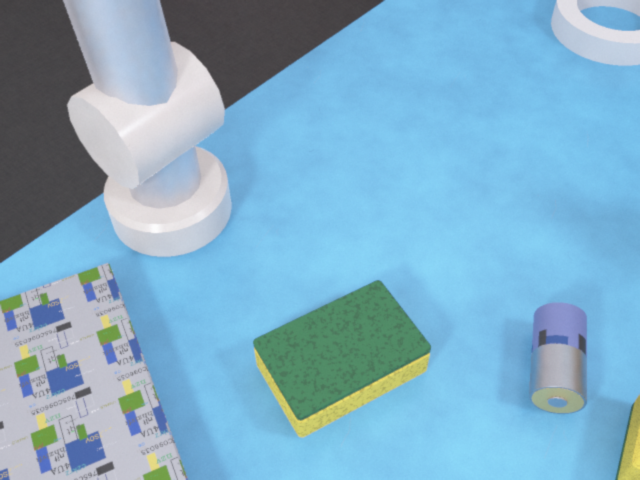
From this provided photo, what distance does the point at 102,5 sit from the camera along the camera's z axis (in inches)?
15.68

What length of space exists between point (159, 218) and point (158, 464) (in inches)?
6.85

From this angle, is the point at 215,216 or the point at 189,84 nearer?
the point at 189,84

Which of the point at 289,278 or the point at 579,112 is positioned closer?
the point at 289,278

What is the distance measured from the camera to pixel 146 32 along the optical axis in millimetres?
420

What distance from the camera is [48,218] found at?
1.579 metres

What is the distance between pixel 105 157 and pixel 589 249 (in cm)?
34.4

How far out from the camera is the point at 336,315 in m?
0.464

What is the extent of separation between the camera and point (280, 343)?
1.481 feet

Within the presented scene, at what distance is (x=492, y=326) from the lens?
0.492 metres

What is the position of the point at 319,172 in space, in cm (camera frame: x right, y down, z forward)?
(0.0, -5.4, 58.6)

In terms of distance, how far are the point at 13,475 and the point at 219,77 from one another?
1.568 meters

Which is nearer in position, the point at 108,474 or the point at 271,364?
the point at 108,474

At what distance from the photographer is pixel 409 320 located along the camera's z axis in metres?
0.461

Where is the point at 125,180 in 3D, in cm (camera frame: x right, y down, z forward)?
(-12.7, -3.9, 47.9)

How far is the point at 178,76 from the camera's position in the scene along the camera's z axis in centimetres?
46.3

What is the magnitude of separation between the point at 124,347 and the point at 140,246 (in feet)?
0.302
